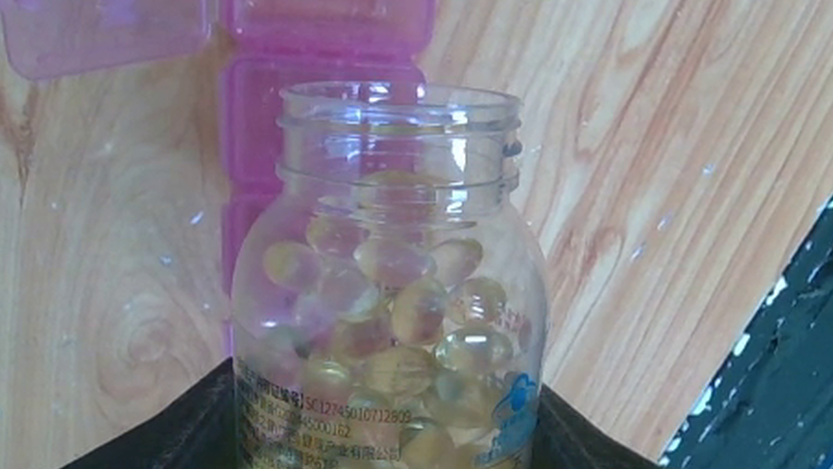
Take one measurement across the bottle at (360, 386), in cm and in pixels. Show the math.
Physical span ≈ 4.7 cm
Opposite edges: (237, 386), (536, 386)
Span in the image = 536 - 237 = 299 px
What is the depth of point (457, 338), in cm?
10.4
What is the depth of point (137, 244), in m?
0.175
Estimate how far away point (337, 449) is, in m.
0.106
